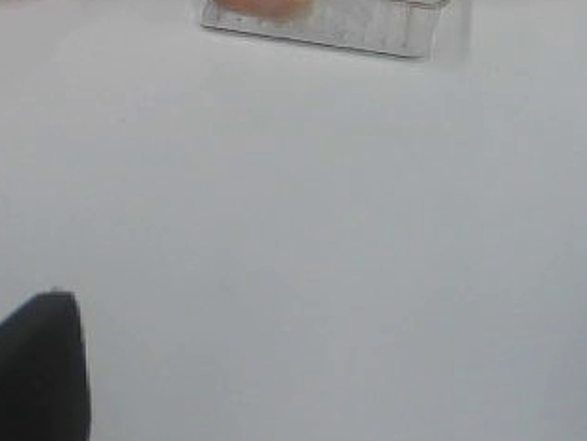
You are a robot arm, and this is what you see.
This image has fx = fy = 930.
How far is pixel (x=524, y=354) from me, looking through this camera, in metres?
around 0.380 metres
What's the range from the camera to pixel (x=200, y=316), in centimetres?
around 38.7 centimetres
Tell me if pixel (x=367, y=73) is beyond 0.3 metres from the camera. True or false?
true
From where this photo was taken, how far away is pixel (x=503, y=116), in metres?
around 0.447 metres
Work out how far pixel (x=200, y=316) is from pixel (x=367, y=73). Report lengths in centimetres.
around 15.2 centimetres
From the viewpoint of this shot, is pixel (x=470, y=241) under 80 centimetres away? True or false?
true
